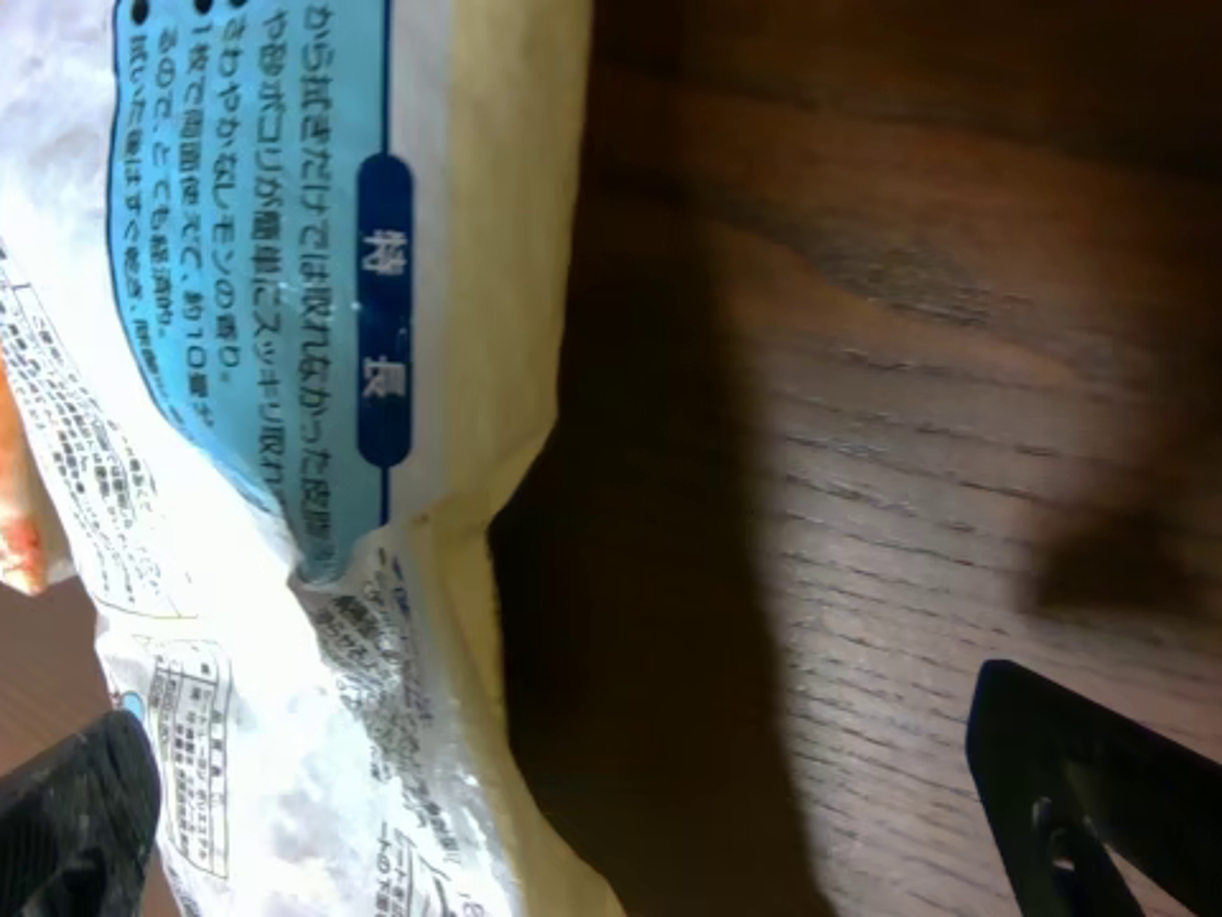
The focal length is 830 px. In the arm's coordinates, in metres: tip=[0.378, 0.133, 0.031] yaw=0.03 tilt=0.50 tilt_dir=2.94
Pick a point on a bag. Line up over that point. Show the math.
Bag: at (263, 177)
Spot straight below the gripper: (533, 758)
Offset right in the picture ≈ -0.020 m
Offset up in the picture ≈ 0.063 m
Picture right, in the arm's axes = (cos(yaw), sin(yaw)) = (cos(0.03), sin(0.03)) = (1.000, 0.030)
Picture up, in the arm's axes = (-sin(yaw), cos(yaw)) = (-0.030, 1.000)
Move = offset right × picture right + offset up × picture up = -0.020 × (1.000, 0.030) + 0.063 × (-0.030, 1.000) = (-0.022, 0.062) m
Target = tip + move = (0.378, 0.133) + (-0.022, 0.062) = (0.356, 0.195) m
Length of the move = √((-0.022)² + 0.062²) = 0.066 m
Already lined up (within 0.02 m)? 0.066 ≥ 0.02, so no
